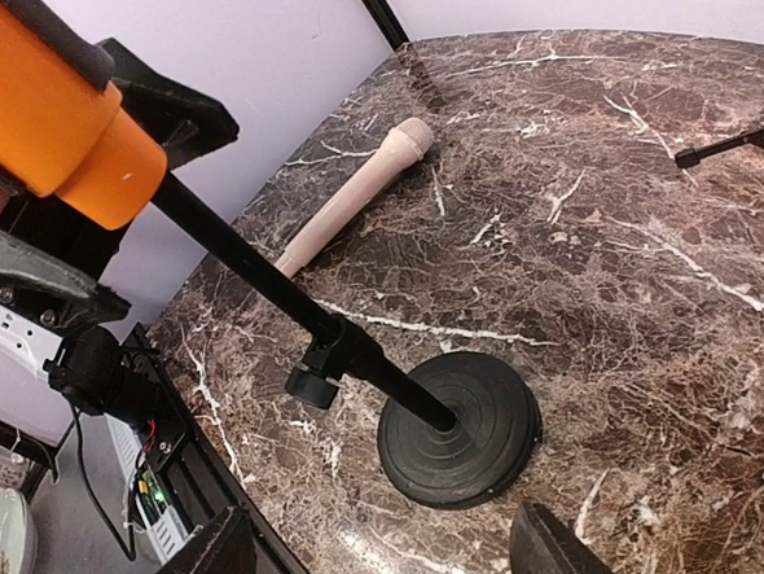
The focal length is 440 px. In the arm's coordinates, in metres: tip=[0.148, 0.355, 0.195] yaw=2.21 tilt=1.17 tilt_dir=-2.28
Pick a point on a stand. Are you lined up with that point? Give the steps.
Stand: pixel (461, 432)
Going straight down, the gripper lands at: (530, 564)
Gap right in the image ≈ -0.030 m
Gap up in the image ≈ 0.090 m
Image right, in the arm's axes = (cos(yaw), sin(yaw)) = (cos(2.21), sin(2.21)) = (-0.597, 0.803)
Image up, in the arm's axes = (-sin(yaw), cos(yaw)) = (-0.803, -0.597)
Move = gap right * image right + gap up * image up = -0.030 * (-0.597, 0.803) + 0.090 * (-0.803, -0.597) = (-0.054, -0.078) m
Target = tip + move = (0.148, 0.355) + (-0.054, -0.078) = (0.094, 0.277) m
Length of the move = sqrt((-0.054)^2 + (-0.078)^2) = 0.095 m
Lined up (within 0.02 m)? 0.095 >= 0.02, so no
